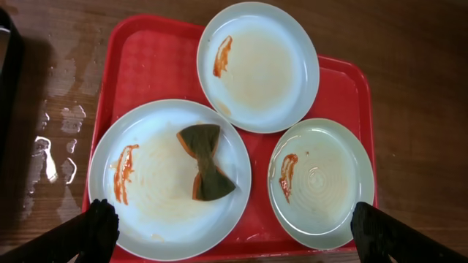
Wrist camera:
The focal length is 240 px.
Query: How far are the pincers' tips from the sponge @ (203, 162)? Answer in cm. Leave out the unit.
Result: 18.9
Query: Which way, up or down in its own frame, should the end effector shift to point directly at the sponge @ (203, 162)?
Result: down
